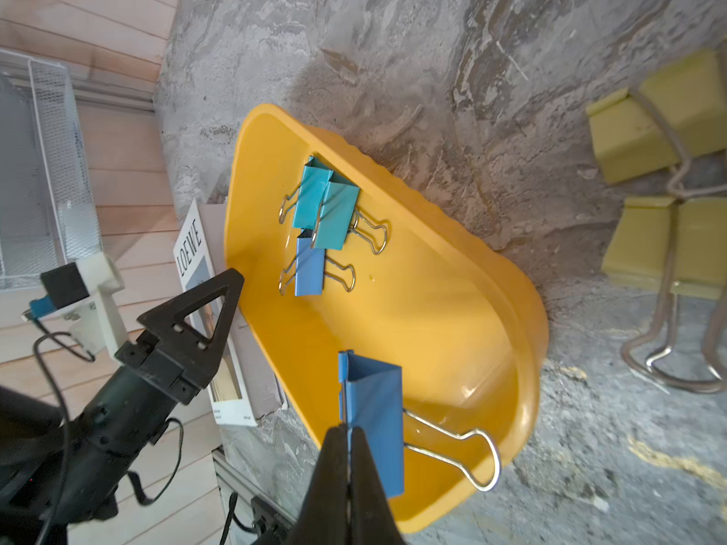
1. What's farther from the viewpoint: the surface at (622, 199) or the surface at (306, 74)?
The surface at (306, 74), I'd say.
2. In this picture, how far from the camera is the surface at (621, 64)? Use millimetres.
128mm, roughly.
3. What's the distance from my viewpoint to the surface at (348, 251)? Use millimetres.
It's about 252mm away.
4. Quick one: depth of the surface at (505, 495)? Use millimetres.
Approximately 191mm.
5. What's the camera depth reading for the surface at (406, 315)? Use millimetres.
Somewhere near 220mm.
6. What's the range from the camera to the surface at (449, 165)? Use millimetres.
The depth is 183mm.
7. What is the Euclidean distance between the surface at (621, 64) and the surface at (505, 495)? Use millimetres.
That's roughly 215mm.
